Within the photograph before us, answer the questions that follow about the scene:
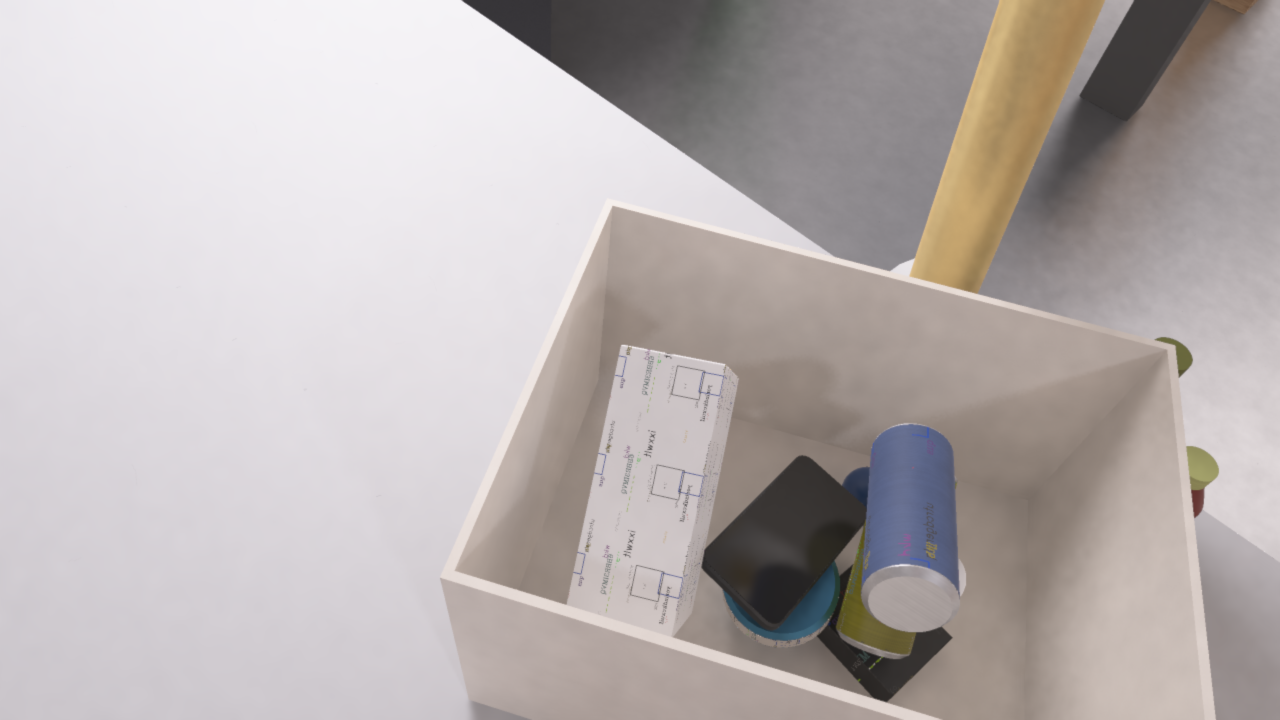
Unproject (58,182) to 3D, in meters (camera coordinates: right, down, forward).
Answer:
(-0.585, -0.178, 0.906)

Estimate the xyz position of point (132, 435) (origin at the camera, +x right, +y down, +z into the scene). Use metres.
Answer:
(-0.420, 0.063, 0.746)

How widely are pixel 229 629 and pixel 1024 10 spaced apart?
2.194 feet

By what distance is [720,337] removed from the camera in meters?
0.721

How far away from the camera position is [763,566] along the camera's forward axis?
621 mm

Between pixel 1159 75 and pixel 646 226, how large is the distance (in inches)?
79.10

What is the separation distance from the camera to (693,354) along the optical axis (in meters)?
0.748

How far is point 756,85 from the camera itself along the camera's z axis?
7.098 ft

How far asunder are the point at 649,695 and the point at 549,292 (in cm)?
44.7

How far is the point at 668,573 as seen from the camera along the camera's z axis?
1.715 ft

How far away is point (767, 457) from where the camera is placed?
0.782 meters

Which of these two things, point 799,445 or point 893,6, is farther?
point 893,6

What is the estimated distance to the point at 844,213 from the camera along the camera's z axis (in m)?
1.925

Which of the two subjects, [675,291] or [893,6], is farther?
[893,6]

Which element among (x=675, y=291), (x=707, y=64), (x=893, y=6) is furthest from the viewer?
(x=893, y=6)

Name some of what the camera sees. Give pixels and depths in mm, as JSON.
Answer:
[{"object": "box", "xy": [653, 489], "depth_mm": 530}]

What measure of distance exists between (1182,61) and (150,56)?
244.6 cm

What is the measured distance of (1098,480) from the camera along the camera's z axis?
65.3cm
